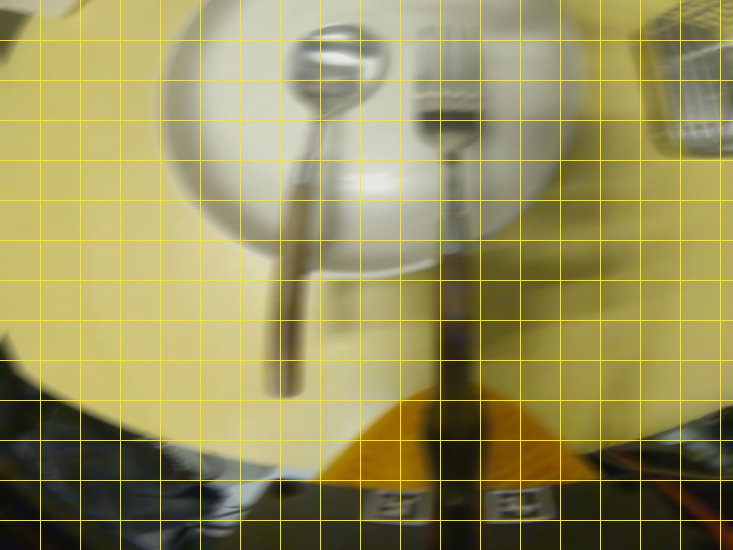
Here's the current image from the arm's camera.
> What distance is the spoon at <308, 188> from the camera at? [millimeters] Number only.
145
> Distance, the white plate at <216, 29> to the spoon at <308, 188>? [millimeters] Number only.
122
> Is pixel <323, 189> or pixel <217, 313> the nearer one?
pixel <323, 189>
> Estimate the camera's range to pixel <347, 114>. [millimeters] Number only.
162
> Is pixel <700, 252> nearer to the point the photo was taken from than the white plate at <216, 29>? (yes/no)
no
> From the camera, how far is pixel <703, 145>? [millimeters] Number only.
114
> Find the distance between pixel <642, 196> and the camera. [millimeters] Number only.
160
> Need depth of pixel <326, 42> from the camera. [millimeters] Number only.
142
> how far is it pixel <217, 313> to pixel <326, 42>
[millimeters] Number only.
175
